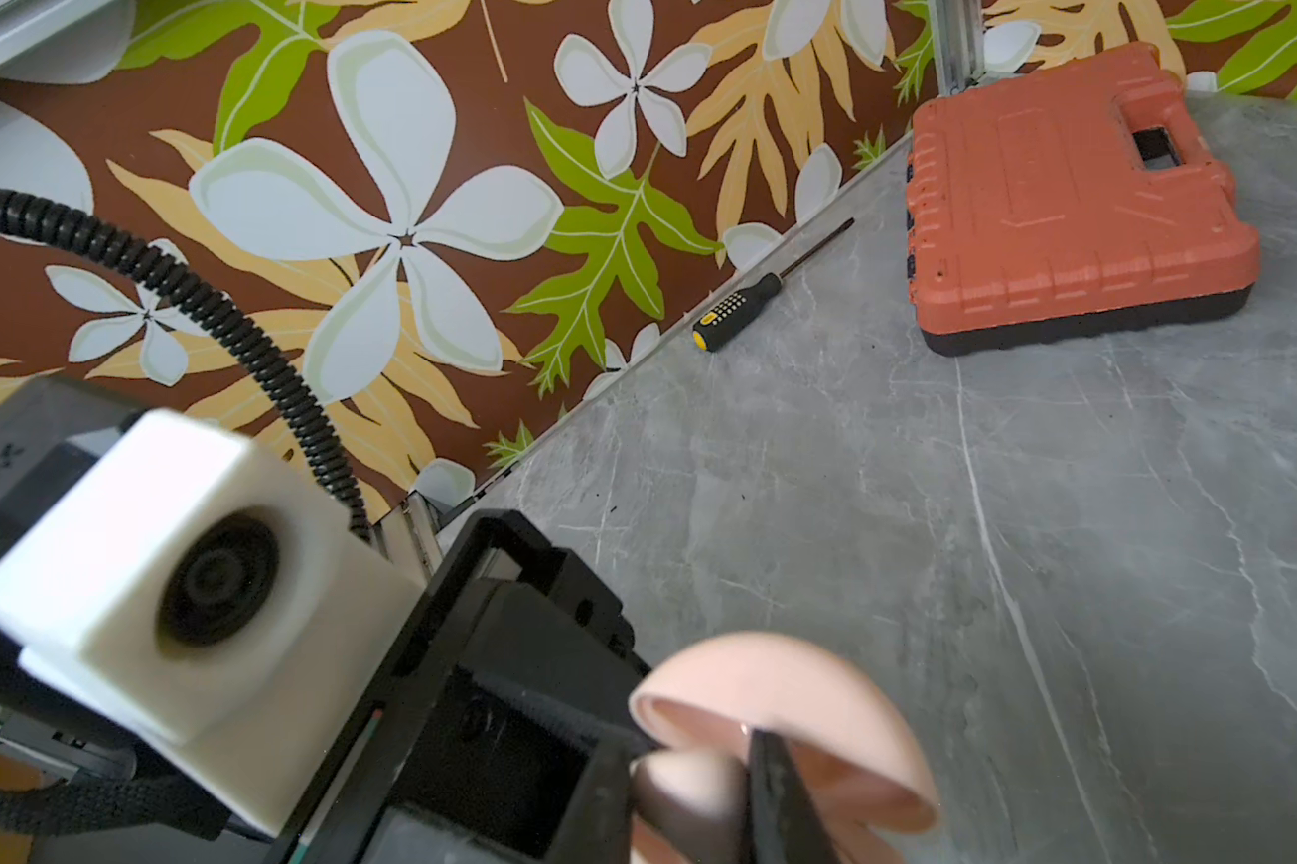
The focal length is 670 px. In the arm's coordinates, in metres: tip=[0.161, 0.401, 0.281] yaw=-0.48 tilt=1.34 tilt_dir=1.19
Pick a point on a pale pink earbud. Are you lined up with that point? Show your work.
Pale pink earbud: at (690, 806)
Going straight down, the gripper lands at: (701, 802)
Offset right in the image ≈ -0.001 m
Offset up in the image ≈ 0.000 m
Image right, in the arm's axes = (cos(yaw), sin(yaw)) = (cos(-0.48), sin(-0.48)) = (0.887, -0.462)
Image up, in the arm's axes = (-sin(yaw), cos(yaw)) = (0.462, 0.887)
Move = offset right × image right + offset up × image up = -0.001 × (0.887, -0.462) + 0.000 × (0.462, 0.887) = (-0.001, 0.000) m
Target = tip + move = (0.161, 0.401) + (-0.001, 0.000) = (0.160, 0.401) m
Distance to move = √((-0.001)² + 0.000²) = 0.001 m
Lined up (within 0.02 m)? 0.001 < 0.02, so yes
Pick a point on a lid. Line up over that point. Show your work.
Lid: at (799, 707)
Going straight down, the gripper lands at: (701, 802)
Offset right in the image ≈ 0.019 m
Offset up in the image ≈ 0.007 m
Image right, in the arm's axes = (cos(yaw), sin(yaw)) = (cos(-0.48), sin(-0.48)) = (0.887, -0.462)
Image up, in the arm's axes = (-sin(yaw), cos(yaw)) = (0.462, 0.887)
Move = offset right × image right + offset up × image up = 0.019 × (0.887, -0.462) + 0.007 × (0.462, 0.887) = (0.020, -0.003) m
Target = tip + move = (0.161, 0.401) + (0.020, -0.003) = (0.181, 0.398) m
Distance to move = √(0.020² + (-0.003)²) = 0.02022 m
Lined up to begin with (within 0.02 m)? 0.02022 ≥ 0.02, so no
